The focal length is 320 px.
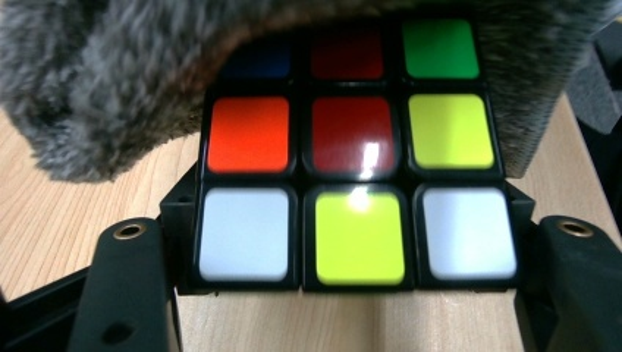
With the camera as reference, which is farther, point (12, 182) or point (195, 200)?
point (12, 182)

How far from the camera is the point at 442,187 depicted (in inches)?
2.75

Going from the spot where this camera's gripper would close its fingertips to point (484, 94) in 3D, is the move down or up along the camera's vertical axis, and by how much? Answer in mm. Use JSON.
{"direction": "up", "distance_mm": 21}

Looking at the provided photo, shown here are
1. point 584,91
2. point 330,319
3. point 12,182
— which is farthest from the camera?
point 584,91

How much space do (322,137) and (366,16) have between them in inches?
1.29

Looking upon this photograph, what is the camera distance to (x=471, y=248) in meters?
0.067

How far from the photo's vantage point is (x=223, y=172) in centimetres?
7.2

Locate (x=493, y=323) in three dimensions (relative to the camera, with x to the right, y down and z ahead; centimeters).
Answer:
(8.0, 6.5, 13.9)

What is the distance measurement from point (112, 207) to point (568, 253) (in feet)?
0.705

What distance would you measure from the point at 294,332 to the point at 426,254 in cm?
10.2

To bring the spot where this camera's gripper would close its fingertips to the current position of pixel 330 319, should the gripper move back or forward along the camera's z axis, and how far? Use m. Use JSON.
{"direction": "forward", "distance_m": 0.036}

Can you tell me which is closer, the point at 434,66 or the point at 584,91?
the point at 434,66

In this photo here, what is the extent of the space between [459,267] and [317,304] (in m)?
0.099

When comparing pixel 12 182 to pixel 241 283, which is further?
pixel 12 182

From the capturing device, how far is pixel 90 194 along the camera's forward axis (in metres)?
0.199

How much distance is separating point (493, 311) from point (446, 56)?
0.398 feet

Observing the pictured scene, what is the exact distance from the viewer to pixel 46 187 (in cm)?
20.6

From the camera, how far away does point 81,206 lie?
0.195 metres

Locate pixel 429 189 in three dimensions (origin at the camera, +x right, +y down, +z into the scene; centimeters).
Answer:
(2.6, 0.3, 7.0)

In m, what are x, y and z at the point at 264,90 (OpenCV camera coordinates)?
(-0.011, -0.020, 0.075)

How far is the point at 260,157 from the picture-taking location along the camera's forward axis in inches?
2.84

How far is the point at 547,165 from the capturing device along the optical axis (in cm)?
17.6

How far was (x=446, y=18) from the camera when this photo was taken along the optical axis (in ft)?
0.257

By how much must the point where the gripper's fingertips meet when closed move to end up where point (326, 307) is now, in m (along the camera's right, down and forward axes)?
(-0.003, 0.060, 0.039)

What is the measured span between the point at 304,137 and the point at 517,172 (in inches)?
3.55

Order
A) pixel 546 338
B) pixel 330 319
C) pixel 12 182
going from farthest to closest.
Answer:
pixel 12 182, pixel 330 319, pixel 546 338

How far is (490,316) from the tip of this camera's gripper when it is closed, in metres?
0.097
